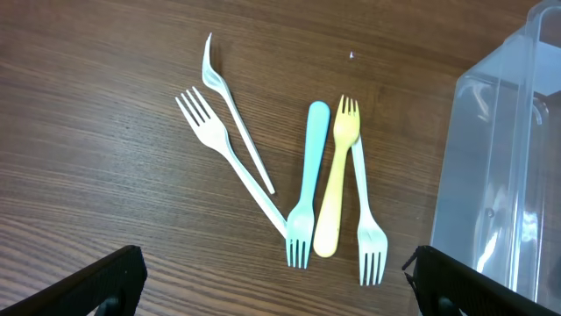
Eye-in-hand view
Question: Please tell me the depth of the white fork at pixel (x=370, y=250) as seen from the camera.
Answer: 26.0cm

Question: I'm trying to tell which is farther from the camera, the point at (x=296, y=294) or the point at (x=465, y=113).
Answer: the point at (x=465, y=113)

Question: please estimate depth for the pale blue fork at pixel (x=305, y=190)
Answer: 26.8cm

